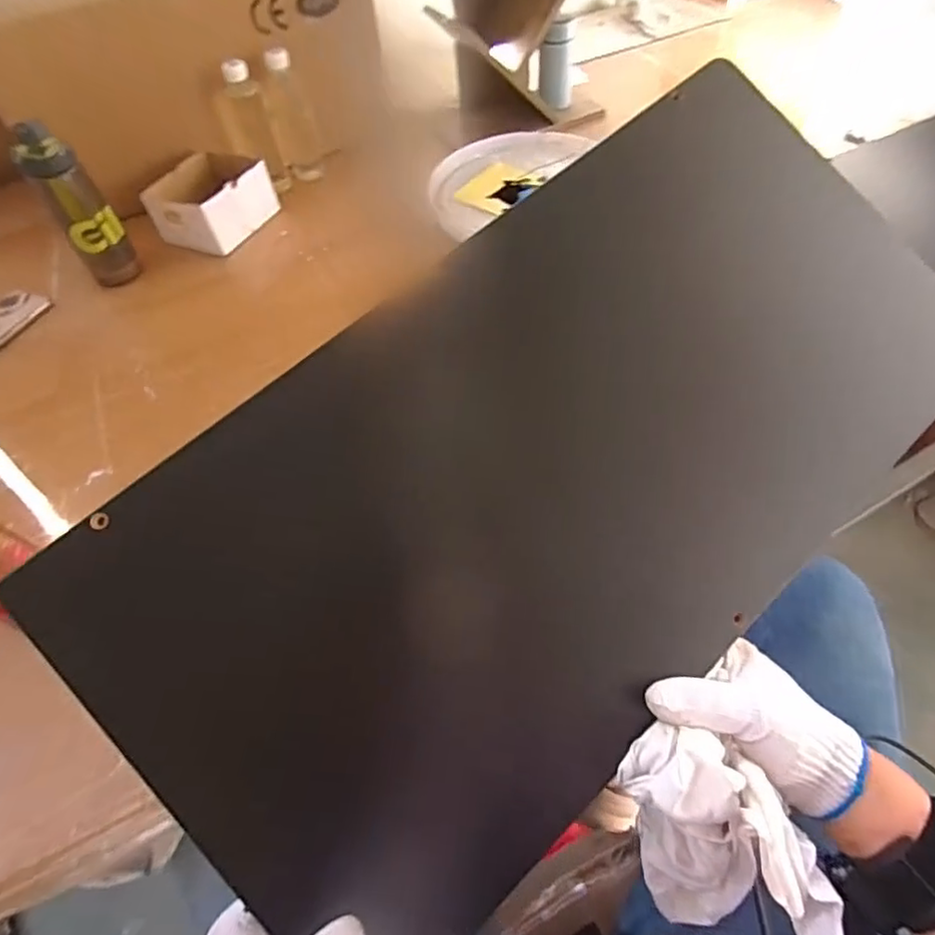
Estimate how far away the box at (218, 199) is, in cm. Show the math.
Opposite edges: (141, 202), (280, 202)
Physical size ~ 22.1 cm
Size in the image = 280 - 141 = 139 px
Focal length ~ 570 px
Distance from the camera = focal length * physical size / size in the image = 570 * 22.1 / 139 = 90.6 cm
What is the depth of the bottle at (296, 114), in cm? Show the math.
Opposite edges: (271, 47), (312, 180)
Physical size ~ 23.5 cm
Size in the image = sqrt((312 - 271)**2 + (180 - 47)**2) = 139 px
Distance from the camera = focal length * physical size / size in the image = 570 * 23.5 / 139 = 96.4 cm
